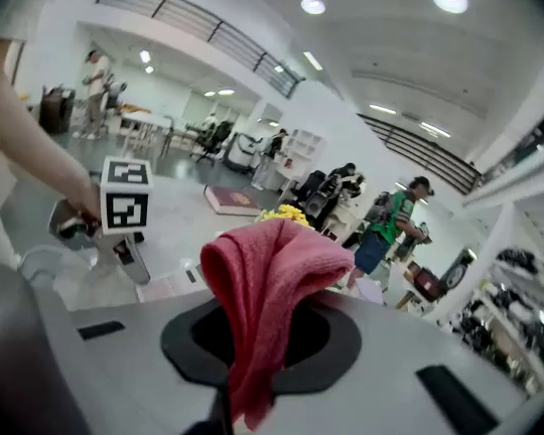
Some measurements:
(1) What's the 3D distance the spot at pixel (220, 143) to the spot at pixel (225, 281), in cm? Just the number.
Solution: 406.0
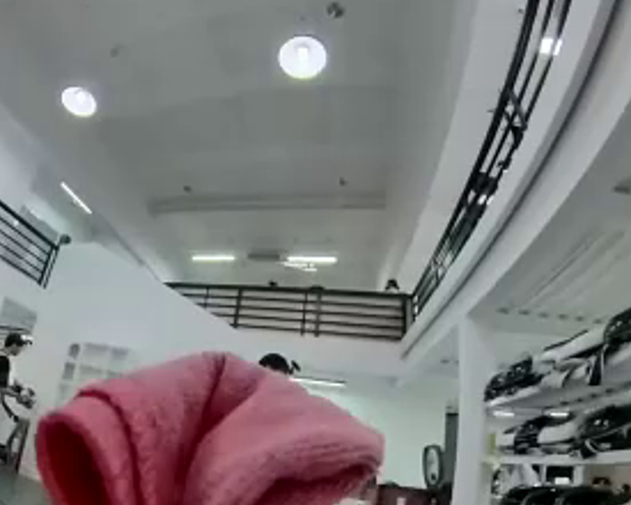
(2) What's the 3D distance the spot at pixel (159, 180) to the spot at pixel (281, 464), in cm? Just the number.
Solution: 716.6
